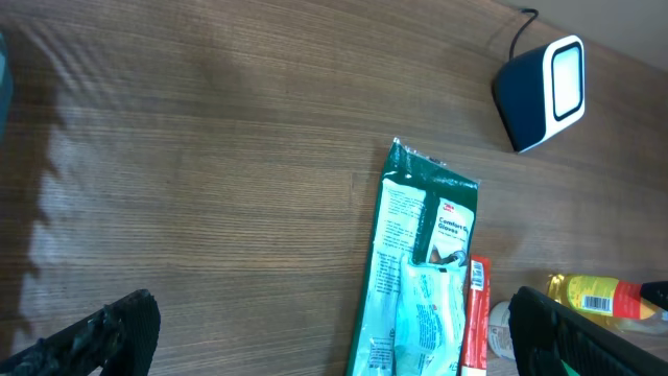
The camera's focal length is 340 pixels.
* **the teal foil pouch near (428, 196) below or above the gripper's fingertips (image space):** Above.
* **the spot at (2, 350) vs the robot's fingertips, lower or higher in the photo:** Lower.
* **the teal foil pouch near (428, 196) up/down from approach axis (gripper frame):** 0.099 meters down.
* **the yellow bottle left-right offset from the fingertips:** 0.307 meters right.
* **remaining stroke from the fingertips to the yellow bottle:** 0.220 meters.
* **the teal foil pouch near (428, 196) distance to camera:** 0.371 meters.
